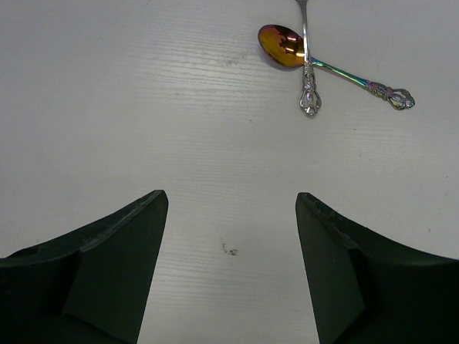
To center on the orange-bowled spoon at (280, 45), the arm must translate right.
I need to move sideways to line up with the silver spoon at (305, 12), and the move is 6.4 cm right.
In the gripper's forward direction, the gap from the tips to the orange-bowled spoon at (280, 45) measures 17.4 cm.
